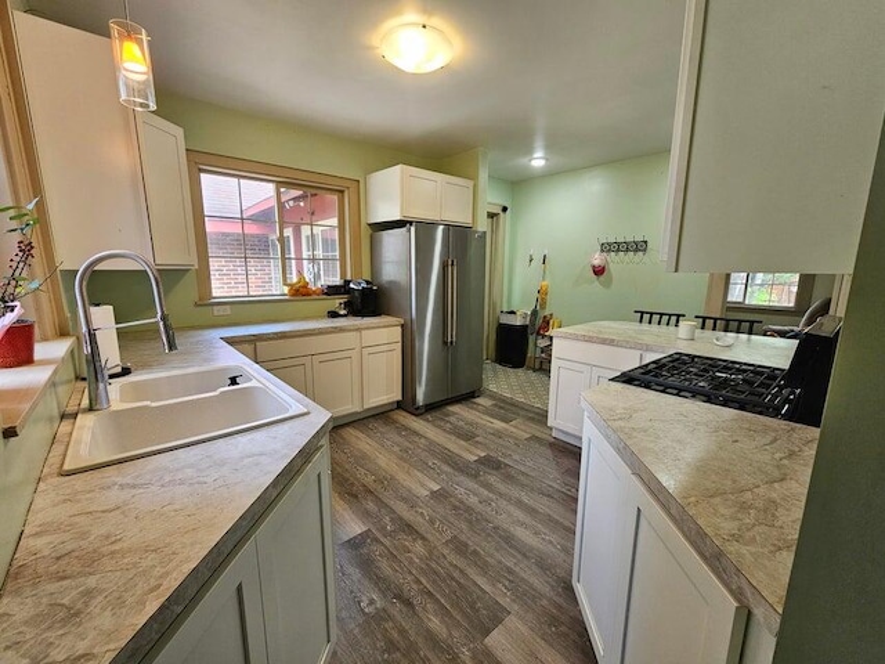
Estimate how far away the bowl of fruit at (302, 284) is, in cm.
333.0
